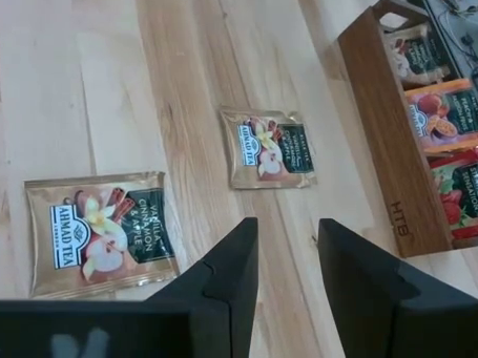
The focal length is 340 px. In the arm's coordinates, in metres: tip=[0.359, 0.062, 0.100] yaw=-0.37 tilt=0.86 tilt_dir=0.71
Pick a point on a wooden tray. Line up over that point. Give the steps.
Wooden tray: at (421, 232)
Spot straight below the gripper: (179, 265)
Gap right in the image ≈ 0.201 m
Gap up in the image ≈ 0.036 m
Image right, in the arm's axes = (cos(yaw), sin(yaw)) = (cos(-0.37), sin(-0.37)) = (0.932, -0.362)
Image up, in the arm's axes = (-sin(yaw), cos(yaw)) = (0.362, 0.932)
Move = gap right · image right + gap up · image up = 0.201 · (0.932, -0.362) + 0.036 · (0.362, 0.932) = (0.200, -0.039) m
Target = tip + move = (0.359, 0.062) + (0.200, -0.039) = (0.559, 0.023) m
Distance to move = √(0.200² + (-0.039)²) = 0.204 m
Lined up already (within 0.02 m)? 0.204 ≥ 0.02, so no
